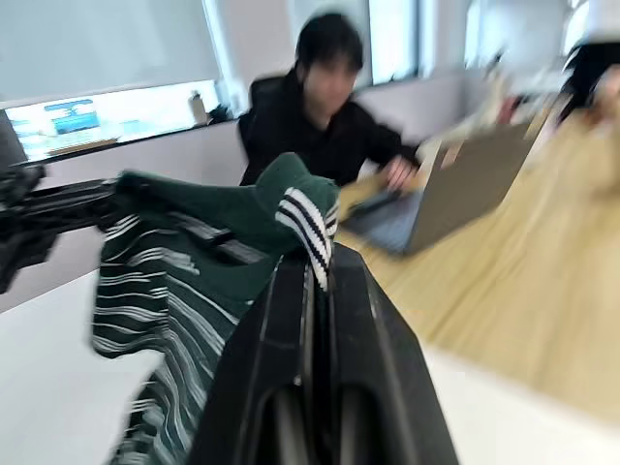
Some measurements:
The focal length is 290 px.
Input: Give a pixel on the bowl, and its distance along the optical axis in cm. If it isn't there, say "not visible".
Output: not visible
Input: Where in the image can you see the T-shirt? If it isn't there, say "not visible".
Output: x=175, y=292
Input: For this image, determine the depth of the surface at x=350, y=265.
Output: 7.3cm.
Input: From this vantage point, how far off is the surface at x=176, y=305?
Output: 20.3cm.
